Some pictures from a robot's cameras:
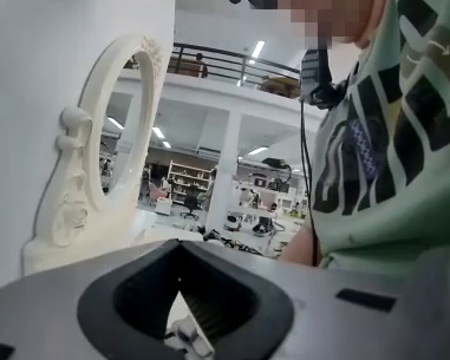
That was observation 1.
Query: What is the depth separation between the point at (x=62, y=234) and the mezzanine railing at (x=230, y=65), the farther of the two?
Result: 117.5 inches
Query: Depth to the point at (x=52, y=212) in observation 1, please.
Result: 10.1 inches
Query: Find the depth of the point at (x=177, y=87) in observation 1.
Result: 110.5 inches
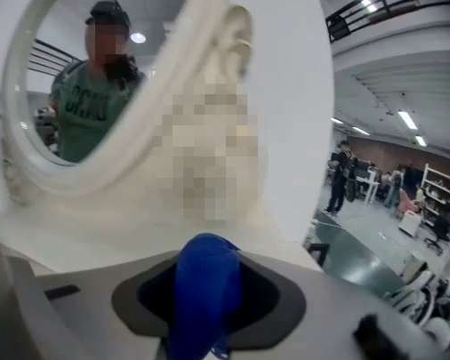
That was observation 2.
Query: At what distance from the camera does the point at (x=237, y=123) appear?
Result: 7.2 inches
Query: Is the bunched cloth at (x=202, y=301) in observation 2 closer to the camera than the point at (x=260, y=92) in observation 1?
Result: yes
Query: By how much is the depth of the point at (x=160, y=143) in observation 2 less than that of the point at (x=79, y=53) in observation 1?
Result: 3.0 inches
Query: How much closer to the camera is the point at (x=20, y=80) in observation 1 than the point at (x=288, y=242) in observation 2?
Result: 7.2 inches
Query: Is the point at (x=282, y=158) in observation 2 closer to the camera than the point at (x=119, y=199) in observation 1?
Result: yes
